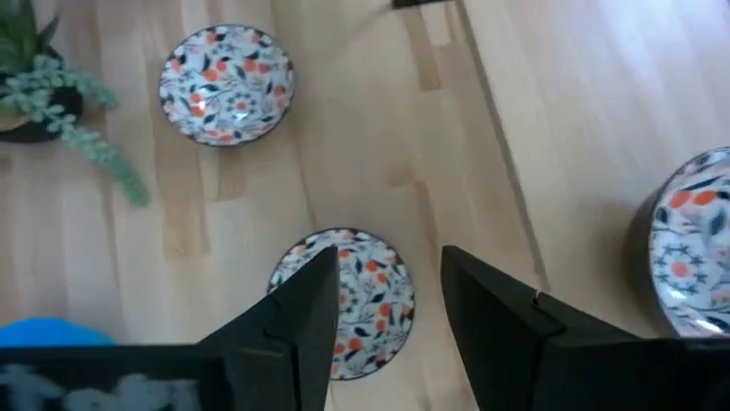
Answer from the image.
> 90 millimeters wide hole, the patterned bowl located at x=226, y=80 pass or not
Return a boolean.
false
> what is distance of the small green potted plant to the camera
307 millimeters
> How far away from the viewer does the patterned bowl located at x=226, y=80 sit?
371 millimeters
